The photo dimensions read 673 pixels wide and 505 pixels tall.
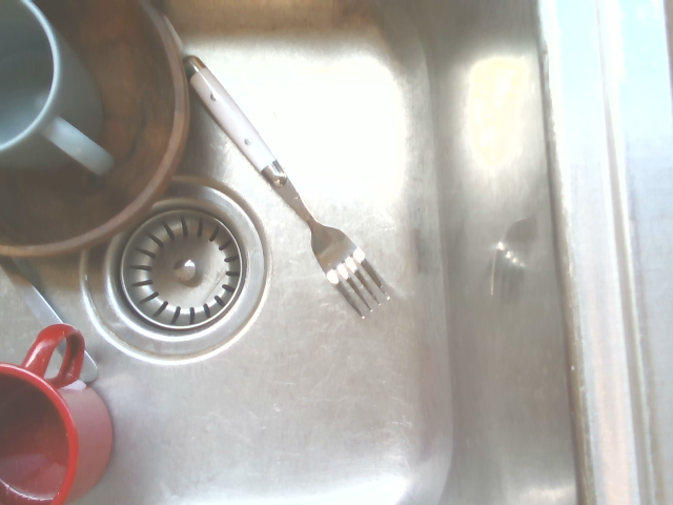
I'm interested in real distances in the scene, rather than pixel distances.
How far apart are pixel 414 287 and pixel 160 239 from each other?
6.57 inches

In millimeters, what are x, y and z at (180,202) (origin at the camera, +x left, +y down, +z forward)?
(101, -28, 412)

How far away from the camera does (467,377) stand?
0.37 meters

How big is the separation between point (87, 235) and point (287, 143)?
0.13m

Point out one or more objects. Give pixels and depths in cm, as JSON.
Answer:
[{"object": "fork", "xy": [283, 185], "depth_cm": 40.8}, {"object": "drain", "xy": [178, 270], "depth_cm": 41.4}]

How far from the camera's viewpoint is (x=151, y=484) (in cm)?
39.9

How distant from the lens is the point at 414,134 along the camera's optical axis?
408 millimetres

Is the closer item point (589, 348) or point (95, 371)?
point (589, 348)

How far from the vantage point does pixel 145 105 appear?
1.321ft

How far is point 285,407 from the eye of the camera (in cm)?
40.1

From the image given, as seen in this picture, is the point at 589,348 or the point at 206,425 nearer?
the point at 589,348

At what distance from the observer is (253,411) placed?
0.40 m

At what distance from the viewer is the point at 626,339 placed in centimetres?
20.3

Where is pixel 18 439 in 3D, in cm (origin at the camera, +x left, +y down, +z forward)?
(19.8, 11.9, 39.9)

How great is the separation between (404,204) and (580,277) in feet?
0.68

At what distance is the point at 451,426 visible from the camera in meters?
0.40

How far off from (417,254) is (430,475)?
13.6 centimetres
